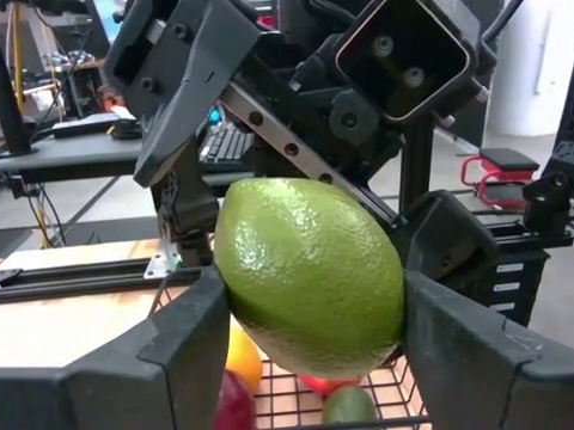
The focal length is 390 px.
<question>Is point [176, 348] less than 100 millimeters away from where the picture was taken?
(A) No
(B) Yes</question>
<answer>(B) Yes</answer>
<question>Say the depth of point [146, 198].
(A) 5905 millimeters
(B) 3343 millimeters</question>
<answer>(B) 3343 millimeters</answer>
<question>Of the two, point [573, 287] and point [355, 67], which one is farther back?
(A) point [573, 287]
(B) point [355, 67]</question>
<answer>(A) point [573, 287]</answer>
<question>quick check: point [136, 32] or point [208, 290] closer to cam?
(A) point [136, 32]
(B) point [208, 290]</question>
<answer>(B) point [208, 290]</answer>
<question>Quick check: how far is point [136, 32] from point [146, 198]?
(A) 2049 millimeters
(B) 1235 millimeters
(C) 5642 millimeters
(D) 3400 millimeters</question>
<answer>(D) 3400 millimeters</answer>
